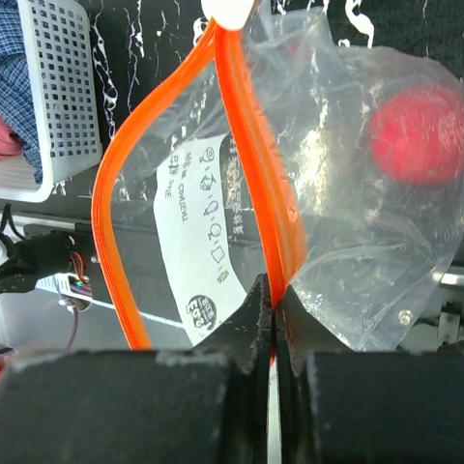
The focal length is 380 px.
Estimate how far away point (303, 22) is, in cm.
34.6
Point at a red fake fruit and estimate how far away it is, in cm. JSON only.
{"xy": [421, 128], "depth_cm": 30.3}
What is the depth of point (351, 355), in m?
0.033
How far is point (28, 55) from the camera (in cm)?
37.8
